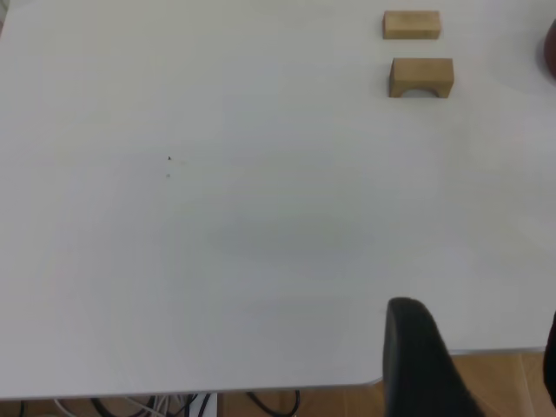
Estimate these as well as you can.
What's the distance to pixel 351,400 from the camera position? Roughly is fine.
about 1222 mm
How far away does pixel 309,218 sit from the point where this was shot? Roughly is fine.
about 509 mm
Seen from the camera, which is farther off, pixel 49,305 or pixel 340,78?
pixel 340,78
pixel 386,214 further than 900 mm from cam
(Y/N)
N
